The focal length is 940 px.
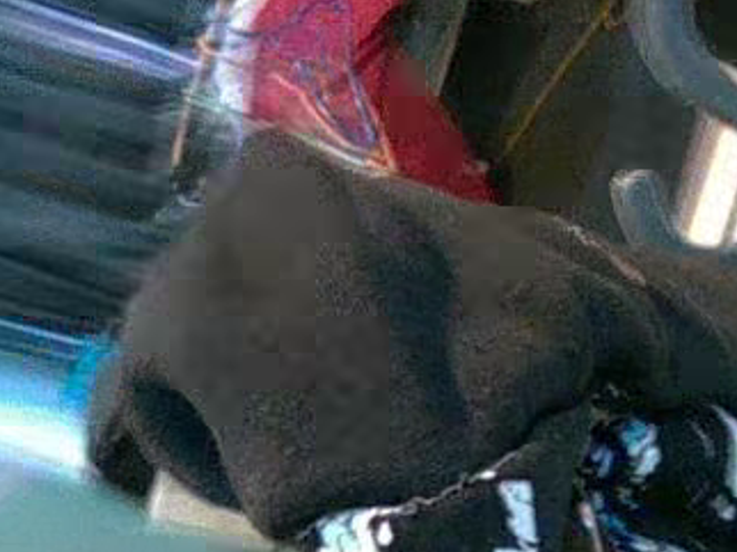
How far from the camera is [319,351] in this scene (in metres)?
0.083

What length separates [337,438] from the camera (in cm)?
7.9

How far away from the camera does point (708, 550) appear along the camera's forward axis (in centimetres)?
10.8

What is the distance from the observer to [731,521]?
0.355ft

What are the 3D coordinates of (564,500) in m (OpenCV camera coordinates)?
(0.016, 0.018, 0.073)

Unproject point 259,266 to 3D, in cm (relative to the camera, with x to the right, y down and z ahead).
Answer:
(-1.1, -0.1, 9.1)

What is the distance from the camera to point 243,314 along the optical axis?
8.7cm

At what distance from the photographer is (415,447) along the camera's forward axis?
0.256ft

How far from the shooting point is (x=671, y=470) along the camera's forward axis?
10.3cm

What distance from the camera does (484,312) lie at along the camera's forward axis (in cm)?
8.9

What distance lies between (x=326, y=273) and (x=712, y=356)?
2.00 inches

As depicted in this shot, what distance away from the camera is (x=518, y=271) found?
0.094 m

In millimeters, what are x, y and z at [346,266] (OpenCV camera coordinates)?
(-2, -1, 88)
